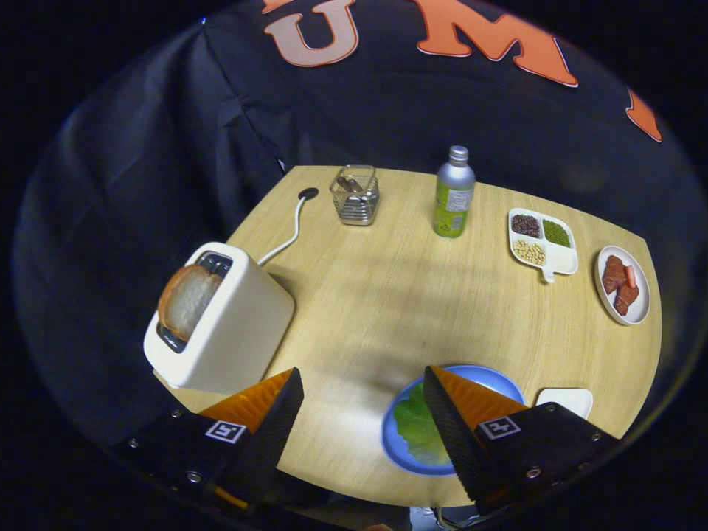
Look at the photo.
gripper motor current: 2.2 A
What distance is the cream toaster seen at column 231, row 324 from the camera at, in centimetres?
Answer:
26.5 cm
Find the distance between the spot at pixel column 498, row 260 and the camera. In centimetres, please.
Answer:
39.7 cm
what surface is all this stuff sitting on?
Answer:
It's on a light wood-grain tabletop.
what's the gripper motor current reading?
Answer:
The gripper motor current is 2.2 A.
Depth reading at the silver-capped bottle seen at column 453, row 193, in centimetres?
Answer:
35.0 cm
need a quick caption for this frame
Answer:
A two-fingered gripper reaches over a table set with a toaster, a bottle and dishes of food.
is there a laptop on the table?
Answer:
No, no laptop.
